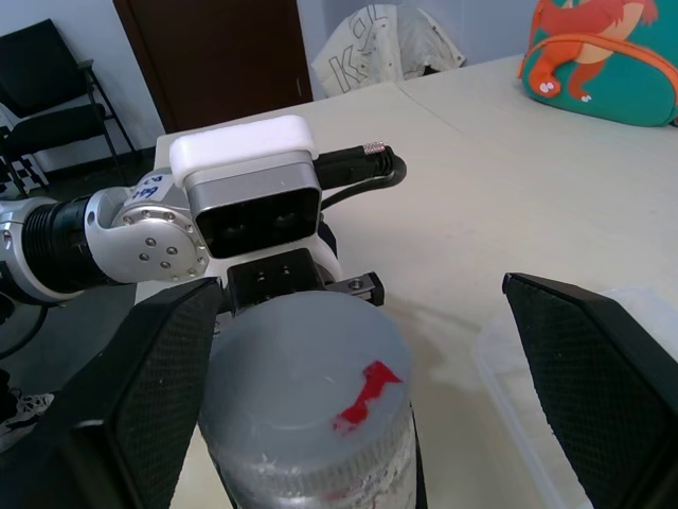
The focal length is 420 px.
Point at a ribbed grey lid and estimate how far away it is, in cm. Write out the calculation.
Pixel: (290, 361)
Edges: (204, 393), (408, 393)
Size in pixels = 408 - 204 = 204 px
Actual size ≈ 4.3 cm
Distance from the camera = focal length · actual size / size in pixels = 420 · 4.3 / 204 = 8.9 cm
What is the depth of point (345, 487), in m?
0.08
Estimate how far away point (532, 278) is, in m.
0.09
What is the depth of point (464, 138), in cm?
50.3
